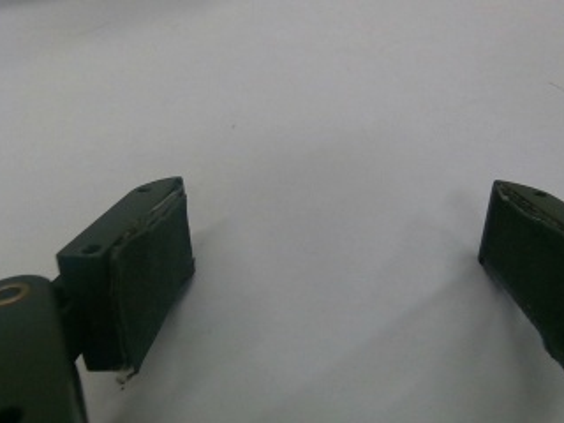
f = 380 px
Estimate depth: pixel (x=499, y=171).
A. 10.8 in B. 4.6 in C. 7.1 in

B

Camera distance of pixel (x=270, y=406)?
A. 1.8 in B. 3.3 in

B

Could you tell me how far apart pixel (x=499, y=171) and pixel (x=270, y=406) really are?
A. 6.4 in B. 2.3 in C. 3.8 in D. 1.3 in

C

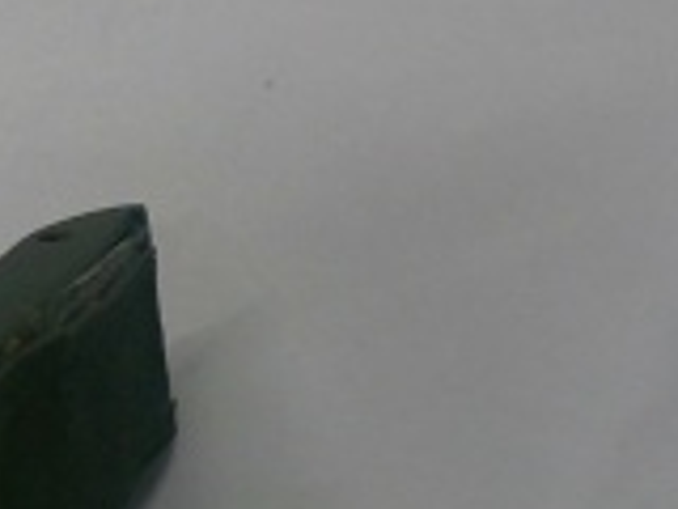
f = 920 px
Estimate depth: pixel (x=616, y=337).
A. 4.2 in B. 12.3 in C. 2.4 in D. 7.2 in

A

Camera distance of pixel (x=430, y=214)?
A. 17.4 in B. 2.4 in C. 4.7 in D. 9.0 in

C

Could you tell me how far apart pixel (x=256, y=332) and pixel (x=430, y=214) really are?
A. 2.2 in B. 1.1 in C. 9.4 in D. 4.6 in

B

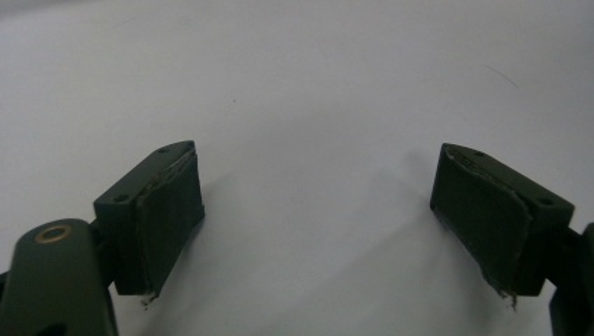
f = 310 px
Estimate depth: pixel (x=301, y=137).
A. 2.6 in B. 1.5 in C. 8.6 in D. 4.7 in

D

Camera distance of pixel (x=321, y=100)?
A. 5.2 in B. 11.9 in C. 3.5 in D. 7.9 in

A

Could you tell me how far apart pixel (x=252, y=196) and pixel (x=166, y=72) really are?
A. 3.1 in B. 6.7 in C. 4.6 in

A

